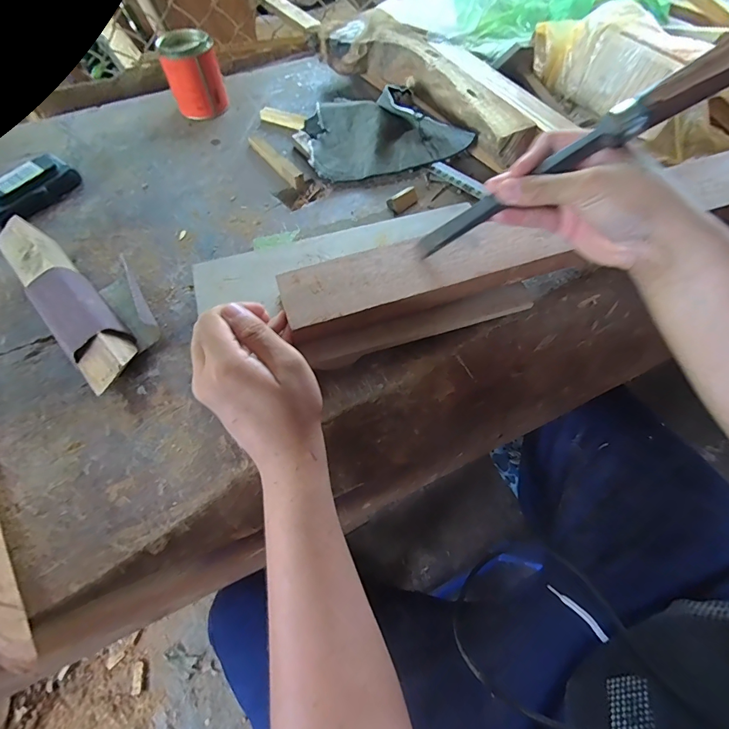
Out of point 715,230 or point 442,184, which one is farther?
point 442,184

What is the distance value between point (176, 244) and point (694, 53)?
0.62m

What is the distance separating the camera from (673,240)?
267mm

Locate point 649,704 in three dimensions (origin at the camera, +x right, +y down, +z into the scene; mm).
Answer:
(197, 236, 271)

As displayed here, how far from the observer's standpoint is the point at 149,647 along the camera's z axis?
82.3cm

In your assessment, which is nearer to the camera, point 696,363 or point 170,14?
point 696,363

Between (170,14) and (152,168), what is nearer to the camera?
(152,168)

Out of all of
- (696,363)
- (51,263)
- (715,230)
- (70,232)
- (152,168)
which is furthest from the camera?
(152,168)

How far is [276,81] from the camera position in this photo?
0.61 m

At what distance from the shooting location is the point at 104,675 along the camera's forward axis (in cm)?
81.2

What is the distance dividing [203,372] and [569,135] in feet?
1.07

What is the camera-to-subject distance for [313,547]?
25.2 centimetres

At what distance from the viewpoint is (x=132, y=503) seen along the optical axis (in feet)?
0.99

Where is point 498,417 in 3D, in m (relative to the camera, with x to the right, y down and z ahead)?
(0.150, 0.060, 0.438)

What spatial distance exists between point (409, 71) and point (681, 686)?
0.70 m

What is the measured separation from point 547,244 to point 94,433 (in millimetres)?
423

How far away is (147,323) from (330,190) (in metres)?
0.27

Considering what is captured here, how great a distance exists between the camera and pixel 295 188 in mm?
486

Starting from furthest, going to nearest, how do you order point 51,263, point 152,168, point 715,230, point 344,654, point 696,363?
point 152,168, point 51,263, point 696,363, point 715,230, point 344,654

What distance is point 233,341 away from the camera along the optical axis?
0.875ft

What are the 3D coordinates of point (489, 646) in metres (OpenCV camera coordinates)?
(0.117, 0.265, 0.366)

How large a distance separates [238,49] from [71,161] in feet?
1.43

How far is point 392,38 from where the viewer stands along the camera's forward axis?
54.3 cm
